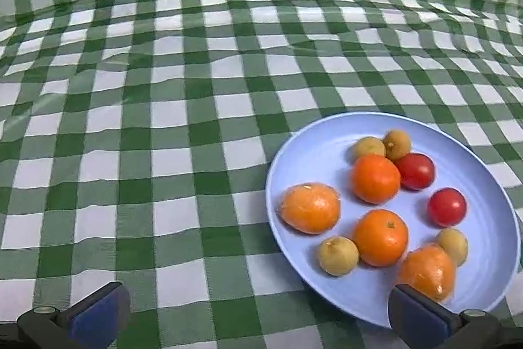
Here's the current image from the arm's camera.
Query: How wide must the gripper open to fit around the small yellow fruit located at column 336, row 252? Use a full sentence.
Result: Edge to edge, the small yellow fruit located at column 336, row 252 spans 2.6 cm.
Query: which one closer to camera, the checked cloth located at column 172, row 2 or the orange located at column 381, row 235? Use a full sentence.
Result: In this photo, of the checked cloth located at column 172, row 2 and the orange located at column 381, row 235, the one closer to the camera is the orange.
